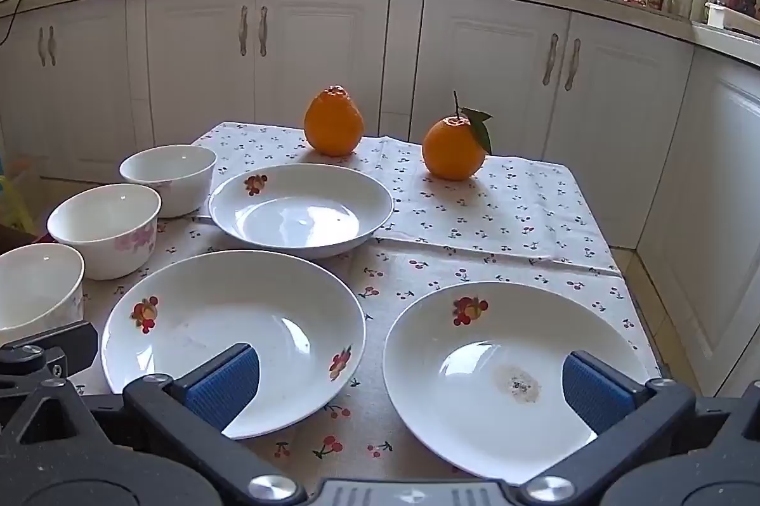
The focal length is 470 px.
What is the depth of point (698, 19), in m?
1.19
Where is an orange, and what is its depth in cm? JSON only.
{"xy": [334, 126], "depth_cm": 61.0}
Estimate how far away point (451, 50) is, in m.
1.17
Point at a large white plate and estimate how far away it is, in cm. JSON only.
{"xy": [278, 304], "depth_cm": 35.5}
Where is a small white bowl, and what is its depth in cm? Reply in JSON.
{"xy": [28, 292], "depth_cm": 28.8}
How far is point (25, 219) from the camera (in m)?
1.05
